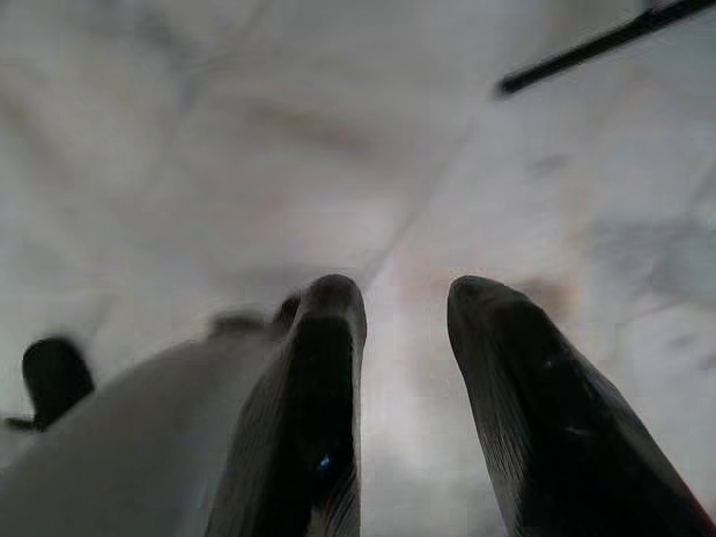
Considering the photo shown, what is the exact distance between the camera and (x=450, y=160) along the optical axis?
62.8 centimetres

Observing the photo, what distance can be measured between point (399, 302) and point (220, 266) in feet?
0.795

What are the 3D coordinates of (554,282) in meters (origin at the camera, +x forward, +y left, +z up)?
(0.633, -0.268, -0.020)

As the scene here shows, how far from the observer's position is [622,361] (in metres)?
0.637

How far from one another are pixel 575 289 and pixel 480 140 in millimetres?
241

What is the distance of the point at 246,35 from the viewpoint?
2.065 ft

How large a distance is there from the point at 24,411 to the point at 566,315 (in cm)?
72.7

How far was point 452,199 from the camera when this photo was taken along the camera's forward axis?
62.7cm

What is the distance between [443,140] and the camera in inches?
24.77

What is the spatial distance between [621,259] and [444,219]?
10.07 inches

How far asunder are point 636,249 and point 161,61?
70.4cm

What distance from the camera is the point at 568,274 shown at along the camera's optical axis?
2.084 ft

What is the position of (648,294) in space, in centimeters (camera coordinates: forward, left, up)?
(64.3, -40.2, -3.6)

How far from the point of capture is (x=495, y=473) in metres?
0.080

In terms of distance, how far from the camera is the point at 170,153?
61.8cm

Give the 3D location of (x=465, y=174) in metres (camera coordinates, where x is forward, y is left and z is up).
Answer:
(0.628, -0.146, 0.127)

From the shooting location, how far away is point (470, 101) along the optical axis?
2.090 ft

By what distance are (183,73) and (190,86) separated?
0.80 inches
